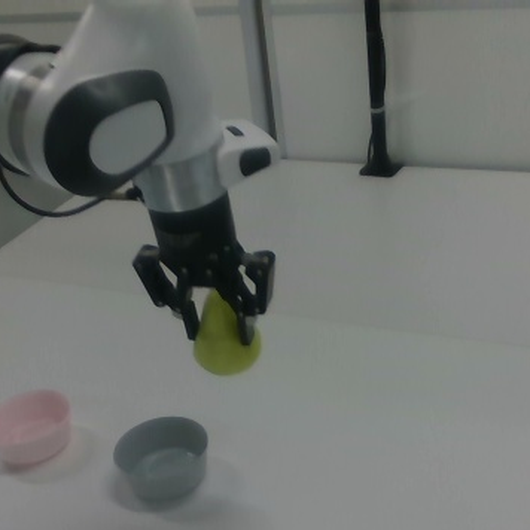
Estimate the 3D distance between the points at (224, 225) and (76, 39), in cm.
21.1
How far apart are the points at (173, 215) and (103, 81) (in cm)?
15.9
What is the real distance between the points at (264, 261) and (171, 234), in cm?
9.1
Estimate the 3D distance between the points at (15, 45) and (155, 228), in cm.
19.1
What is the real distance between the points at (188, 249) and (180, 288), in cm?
7.1
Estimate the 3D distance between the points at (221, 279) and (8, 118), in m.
0.254
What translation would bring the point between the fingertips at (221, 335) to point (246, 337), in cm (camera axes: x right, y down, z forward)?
2.6, 0.2, -2.3
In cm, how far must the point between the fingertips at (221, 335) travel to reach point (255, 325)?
4.2
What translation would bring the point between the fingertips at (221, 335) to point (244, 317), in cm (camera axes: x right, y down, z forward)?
2.5, -1.7, -3.7
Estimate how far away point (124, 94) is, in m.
0.666
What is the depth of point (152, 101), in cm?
68.0
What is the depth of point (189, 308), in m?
0.914
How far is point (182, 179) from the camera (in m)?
0.757
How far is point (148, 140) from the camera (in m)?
0.690
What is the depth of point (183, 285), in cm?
87.1
